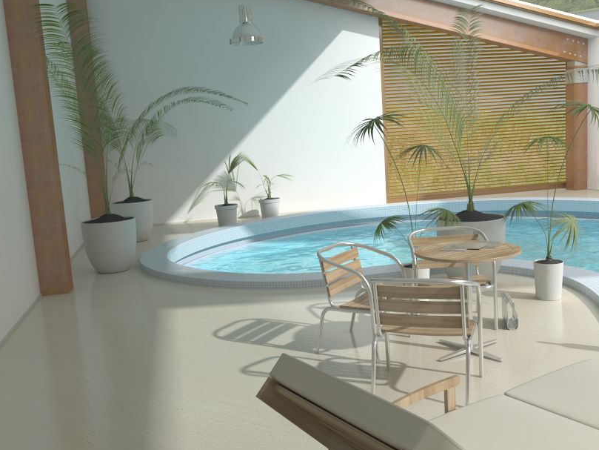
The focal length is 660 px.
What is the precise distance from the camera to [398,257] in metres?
9.22

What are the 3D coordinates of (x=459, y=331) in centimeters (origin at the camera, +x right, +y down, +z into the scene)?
(94, 62, 385)

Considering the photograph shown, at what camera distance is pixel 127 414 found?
3849mm

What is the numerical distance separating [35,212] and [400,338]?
4233mm

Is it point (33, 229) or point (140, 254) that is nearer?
point (33, 229)

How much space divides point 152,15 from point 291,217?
445 centimetres

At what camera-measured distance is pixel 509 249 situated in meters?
4.34

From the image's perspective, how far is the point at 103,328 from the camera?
5706 mm

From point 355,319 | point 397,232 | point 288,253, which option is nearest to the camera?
point 355,319

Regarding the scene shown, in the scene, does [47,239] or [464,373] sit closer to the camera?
[464,373]

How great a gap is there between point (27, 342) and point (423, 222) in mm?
8349

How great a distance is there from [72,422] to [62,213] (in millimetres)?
3836

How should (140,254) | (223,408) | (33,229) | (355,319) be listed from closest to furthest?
(223,408) → (355,319) → (33,229) → (140,254)

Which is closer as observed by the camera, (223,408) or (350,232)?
(223,408)

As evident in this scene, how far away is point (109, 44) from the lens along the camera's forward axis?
11902 millimetres

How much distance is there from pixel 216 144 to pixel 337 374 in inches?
346

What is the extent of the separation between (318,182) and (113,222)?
576 centimetres

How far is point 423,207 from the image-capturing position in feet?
41.1

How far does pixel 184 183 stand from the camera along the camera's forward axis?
1248 cm

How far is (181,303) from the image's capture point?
638 centimetres

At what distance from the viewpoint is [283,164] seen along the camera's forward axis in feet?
42.0

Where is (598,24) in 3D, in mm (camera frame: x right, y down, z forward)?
(5816, -3900, 12804)

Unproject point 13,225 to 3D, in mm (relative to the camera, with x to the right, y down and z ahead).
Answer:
(-2706, 0, 6226)
